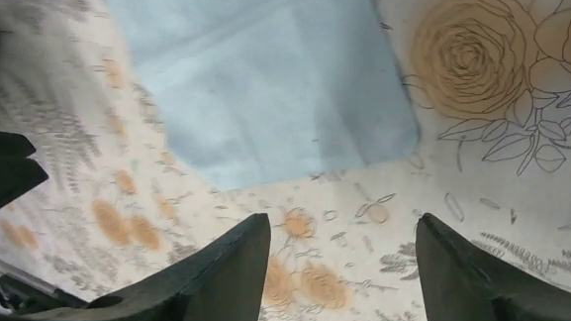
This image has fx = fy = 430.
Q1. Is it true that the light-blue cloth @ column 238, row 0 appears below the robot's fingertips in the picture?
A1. no

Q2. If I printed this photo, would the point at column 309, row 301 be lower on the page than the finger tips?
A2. yes

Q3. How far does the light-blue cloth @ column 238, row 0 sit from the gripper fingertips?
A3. 98 mm

